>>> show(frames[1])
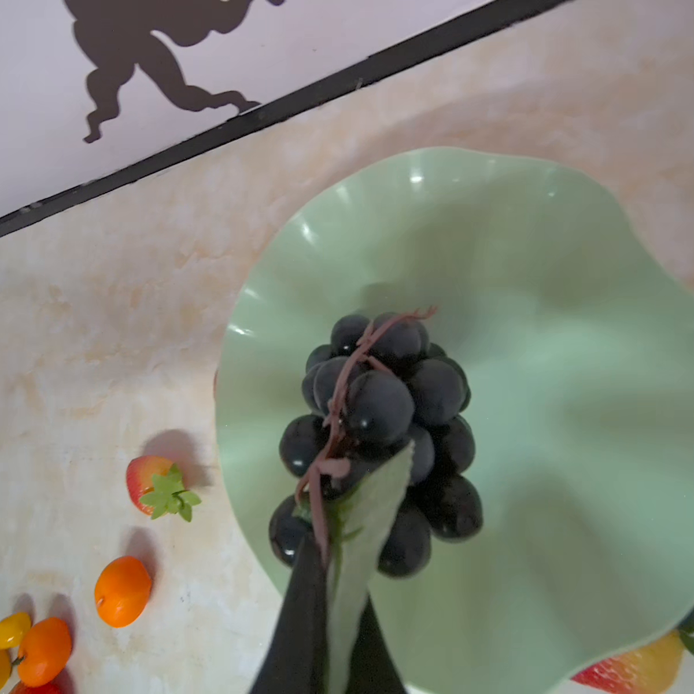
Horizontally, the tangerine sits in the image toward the left.
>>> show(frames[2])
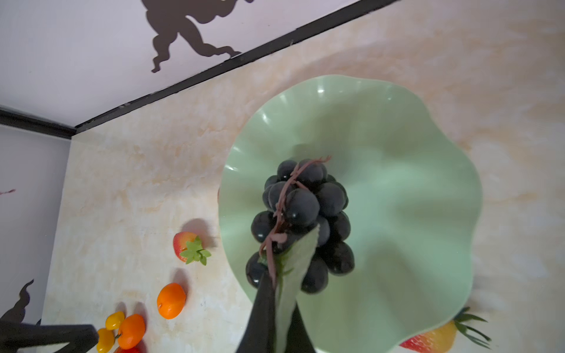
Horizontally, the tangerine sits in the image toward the left.
